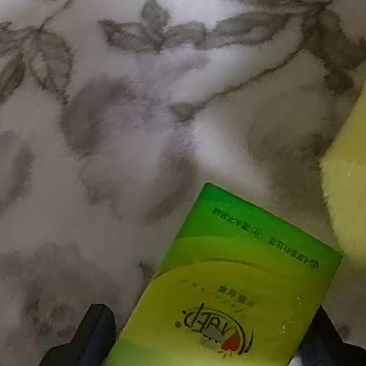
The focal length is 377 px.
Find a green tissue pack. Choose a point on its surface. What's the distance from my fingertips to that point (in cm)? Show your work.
Where the fingertips would meet: pixel (201, 313), depth ≈ 13.1 cm
Green tissue pack: pixel (226, 316), depth ≈ 9.7 cm
Ahead = object depth − fingertip depth = 9.7 − 13.1 = -3.4 cm
Right of the fingertips ≈ 0.6 cm
Down from the fingertips ≈ -0.8 cm
Distance = √(ahead² + right² + down²) = √((-3.4)² + 0.6² + (-0.8)²) = 3.5 cm
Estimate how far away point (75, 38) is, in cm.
14.5
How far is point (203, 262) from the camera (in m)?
0.100
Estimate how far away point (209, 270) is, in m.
0.099
